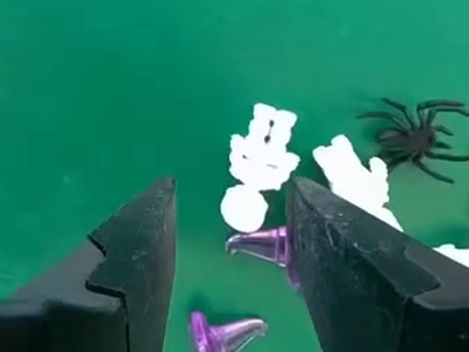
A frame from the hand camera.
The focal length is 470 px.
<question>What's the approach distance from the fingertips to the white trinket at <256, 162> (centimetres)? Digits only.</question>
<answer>2.7</answer>
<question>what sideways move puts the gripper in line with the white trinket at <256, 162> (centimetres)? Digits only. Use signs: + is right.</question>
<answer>0.6</answer>
